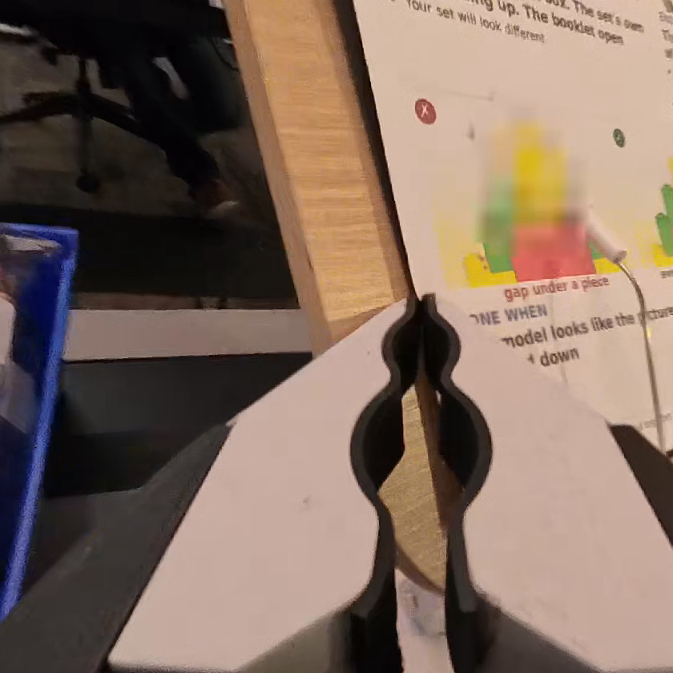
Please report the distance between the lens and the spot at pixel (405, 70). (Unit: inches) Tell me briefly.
Estimated at 6.5 inches.

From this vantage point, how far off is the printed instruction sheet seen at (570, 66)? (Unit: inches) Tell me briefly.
Around 7.9 inches.

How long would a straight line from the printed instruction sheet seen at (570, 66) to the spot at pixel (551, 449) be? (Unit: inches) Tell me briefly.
6.3 inches

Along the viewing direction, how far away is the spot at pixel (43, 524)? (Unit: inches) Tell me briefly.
It's about 13.5 inches away.

